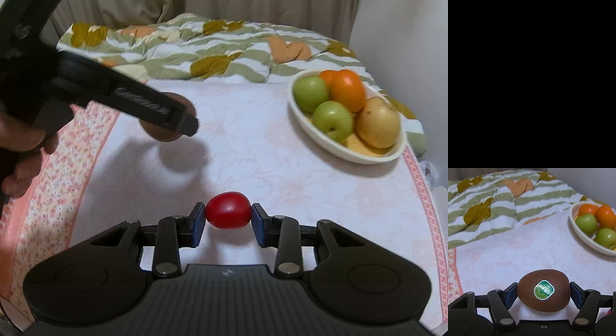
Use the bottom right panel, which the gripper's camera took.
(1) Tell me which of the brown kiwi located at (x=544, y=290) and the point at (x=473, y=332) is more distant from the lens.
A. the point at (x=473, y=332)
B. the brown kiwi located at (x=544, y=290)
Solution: B
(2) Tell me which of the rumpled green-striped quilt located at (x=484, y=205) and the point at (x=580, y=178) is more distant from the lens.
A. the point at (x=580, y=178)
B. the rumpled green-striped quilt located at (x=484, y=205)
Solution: A
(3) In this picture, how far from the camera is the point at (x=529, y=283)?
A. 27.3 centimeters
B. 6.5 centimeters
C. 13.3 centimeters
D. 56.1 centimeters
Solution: C
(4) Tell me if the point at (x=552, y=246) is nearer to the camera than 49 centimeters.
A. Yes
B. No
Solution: A
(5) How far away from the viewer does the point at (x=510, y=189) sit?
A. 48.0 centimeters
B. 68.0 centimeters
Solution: B
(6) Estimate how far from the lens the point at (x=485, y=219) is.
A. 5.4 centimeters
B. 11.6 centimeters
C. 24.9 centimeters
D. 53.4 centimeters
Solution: D
